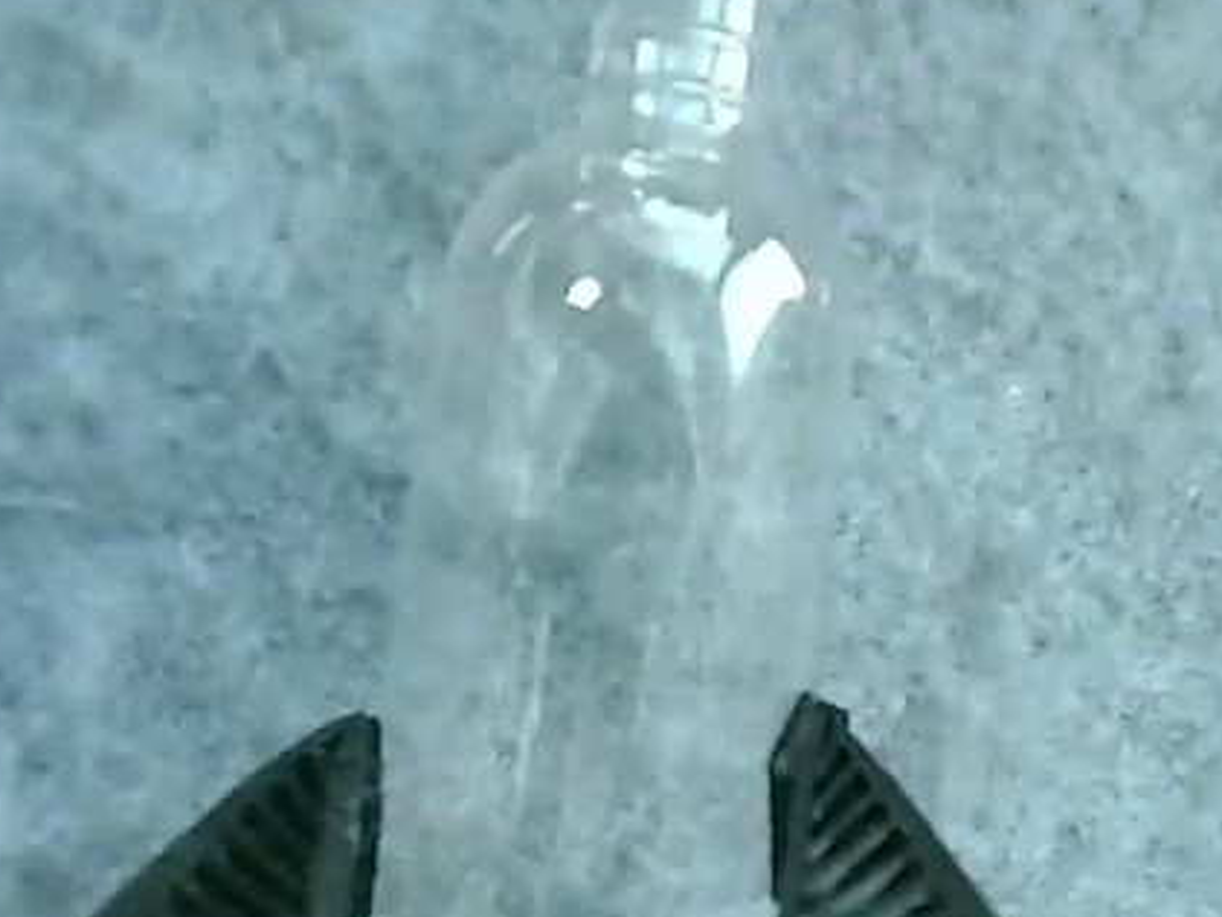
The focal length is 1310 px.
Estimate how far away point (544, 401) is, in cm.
13.6
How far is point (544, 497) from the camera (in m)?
0.136
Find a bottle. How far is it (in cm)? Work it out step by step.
Location: (619, 517)
Opposite edges: (395, 575), (813, 626)
Apparent size = sqrt((813 - 395)^2 + (626 - 575)^2) = 421 px
Physical size ≈ 4.8 cm
Depth = focal length * physical size / apparent size = 1310 * 4.8 / 421 = 14.9 cm
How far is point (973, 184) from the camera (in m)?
0.162
